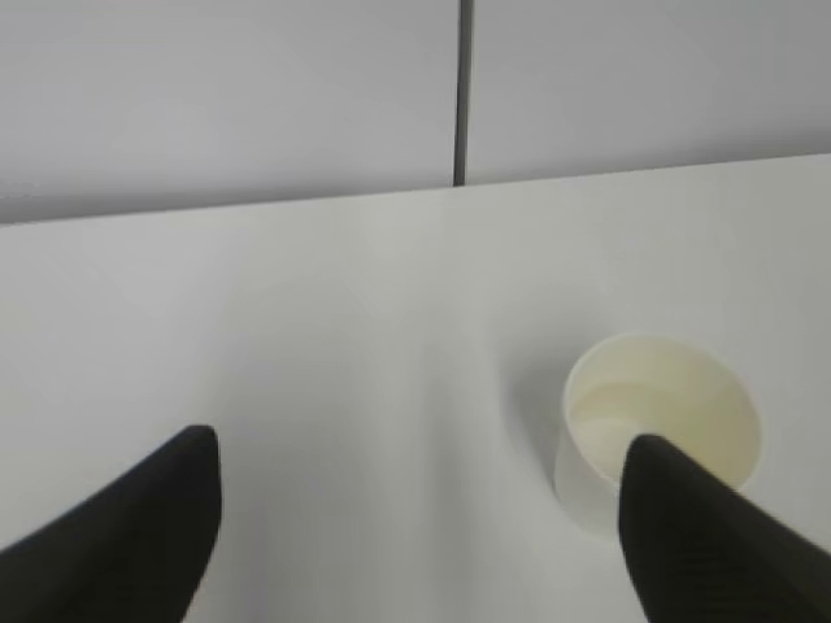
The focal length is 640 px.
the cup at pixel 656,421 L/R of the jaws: right
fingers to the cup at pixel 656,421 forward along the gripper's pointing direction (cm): 16.0
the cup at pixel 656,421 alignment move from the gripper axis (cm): right: 11.0, then down: 9.3
